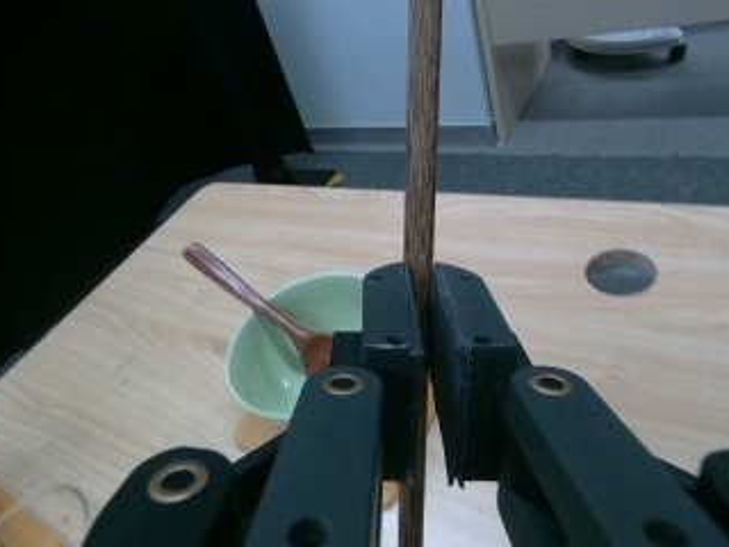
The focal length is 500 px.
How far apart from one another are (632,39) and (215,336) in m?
1.767

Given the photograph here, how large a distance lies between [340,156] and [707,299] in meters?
1.679

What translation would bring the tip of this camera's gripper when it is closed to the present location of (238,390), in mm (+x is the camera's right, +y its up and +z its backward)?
(-92, -69, -207)

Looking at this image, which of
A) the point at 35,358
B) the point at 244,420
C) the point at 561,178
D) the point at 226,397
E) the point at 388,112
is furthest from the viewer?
the point at 388,112

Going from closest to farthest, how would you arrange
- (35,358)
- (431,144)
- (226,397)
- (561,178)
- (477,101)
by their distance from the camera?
(431,144) → (226,397) → (35,358) → (561,178) → (477,101)

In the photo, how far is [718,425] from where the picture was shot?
273mm

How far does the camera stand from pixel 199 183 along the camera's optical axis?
1.823m

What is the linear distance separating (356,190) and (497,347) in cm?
50.8

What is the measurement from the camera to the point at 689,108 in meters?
1.442

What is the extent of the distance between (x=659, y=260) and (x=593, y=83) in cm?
159.8

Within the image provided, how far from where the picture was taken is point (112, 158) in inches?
60.03

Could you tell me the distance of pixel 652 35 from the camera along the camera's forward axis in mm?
1604

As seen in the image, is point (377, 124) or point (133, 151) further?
point (377, 124)

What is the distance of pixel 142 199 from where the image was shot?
165.0 cm

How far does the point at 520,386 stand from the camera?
6.9 cm

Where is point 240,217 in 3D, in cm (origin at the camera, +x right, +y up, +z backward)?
(-15.2, 6.8, -61.1)

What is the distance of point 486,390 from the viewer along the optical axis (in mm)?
77

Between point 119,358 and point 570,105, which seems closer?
point 119,358

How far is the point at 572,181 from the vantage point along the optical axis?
137.8 cm

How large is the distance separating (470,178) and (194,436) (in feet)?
4.292

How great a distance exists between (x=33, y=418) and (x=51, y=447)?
0.177 ft

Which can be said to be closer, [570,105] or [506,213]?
[506,213]

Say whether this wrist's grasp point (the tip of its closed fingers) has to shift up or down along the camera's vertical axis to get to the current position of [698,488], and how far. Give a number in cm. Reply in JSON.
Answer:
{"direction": "down", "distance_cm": 1.9}

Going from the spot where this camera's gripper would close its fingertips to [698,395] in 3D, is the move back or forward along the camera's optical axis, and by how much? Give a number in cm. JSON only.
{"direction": "forward", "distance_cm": 17.6}

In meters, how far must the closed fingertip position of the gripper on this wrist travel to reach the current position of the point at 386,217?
0.407

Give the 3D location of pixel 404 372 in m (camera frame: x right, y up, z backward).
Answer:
(0.006, -0.015, -0.077)

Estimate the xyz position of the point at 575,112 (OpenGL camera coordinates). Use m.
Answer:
(0.698, 0.531, -1.613)
